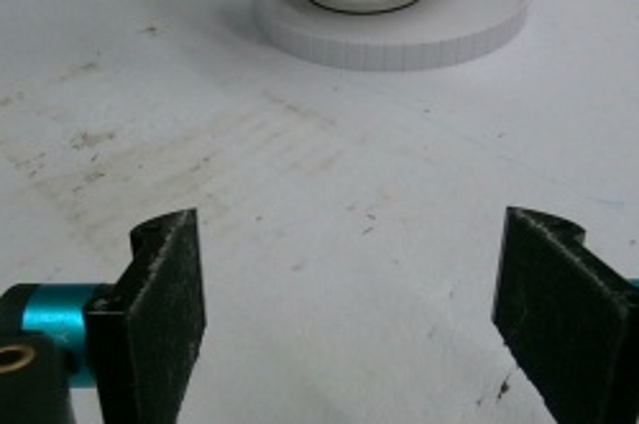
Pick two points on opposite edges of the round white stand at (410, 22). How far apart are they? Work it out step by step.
Actual span ≈ 15.1 cm
Edge pixels: (256, 22), (522, 22)
Span in pixels = 522 − 256 = 266 px
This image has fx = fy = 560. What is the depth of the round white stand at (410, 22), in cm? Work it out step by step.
Depth = focal length × actual span ÷ span in pixels = 560 × 15.1 ÷ 266 = 31.8 cm
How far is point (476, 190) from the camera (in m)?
0.229
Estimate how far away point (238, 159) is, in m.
0.252
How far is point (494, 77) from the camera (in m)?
0.285
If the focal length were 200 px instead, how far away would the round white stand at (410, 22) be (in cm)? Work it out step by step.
Depth = focal length × actual span ÷ span in pixels = 200 × 15.1 ÷ 266 = 11.4 cm
